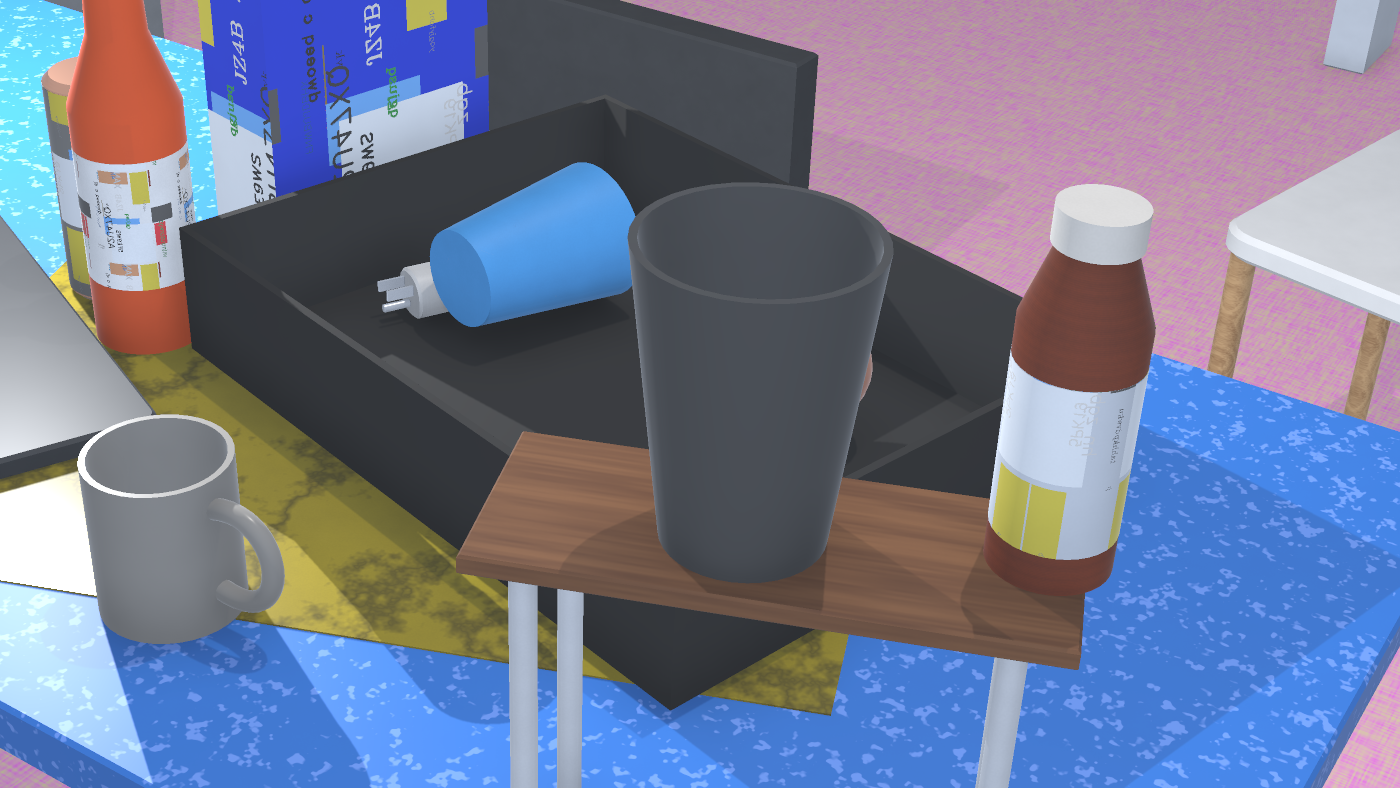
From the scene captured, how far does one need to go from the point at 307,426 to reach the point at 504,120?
5.719ft

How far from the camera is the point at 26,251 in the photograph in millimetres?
1175

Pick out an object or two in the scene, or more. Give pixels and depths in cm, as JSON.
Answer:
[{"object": "bottle", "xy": [1073, 397], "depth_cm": 62.6}, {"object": "cup", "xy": [537, 249], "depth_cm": 109.4}]

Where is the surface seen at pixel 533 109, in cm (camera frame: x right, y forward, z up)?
(-22.5, 269.6, 38.5)

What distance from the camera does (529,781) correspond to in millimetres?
724

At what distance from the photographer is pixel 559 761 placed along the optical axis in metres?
0.805

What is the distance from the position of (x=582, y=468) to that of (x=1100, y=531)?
0.612ft

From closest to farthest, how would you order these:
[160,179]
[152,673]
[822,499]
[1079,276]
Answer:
[1079,276] → [822,499] → [152,673] → [160,179]

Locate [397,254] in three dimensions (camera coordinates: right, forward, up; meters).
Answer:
(-0.179, 1.180, 0.083)

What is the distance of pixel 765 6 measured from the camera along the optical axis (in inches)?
151.99

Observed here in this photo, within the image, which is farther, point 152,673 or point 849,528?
point 152,673

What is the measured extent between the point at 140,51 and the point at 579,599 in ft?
1.452

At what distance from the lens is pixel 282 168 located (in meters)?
1.122

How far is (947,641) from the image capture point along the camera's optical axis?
2.129 feet

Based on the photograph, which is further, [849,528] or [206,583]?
[206,583]

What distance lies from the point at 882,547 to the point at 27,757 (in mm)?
406

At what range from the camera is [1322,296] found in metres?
2.927

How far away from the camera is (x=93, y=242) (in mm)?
1074
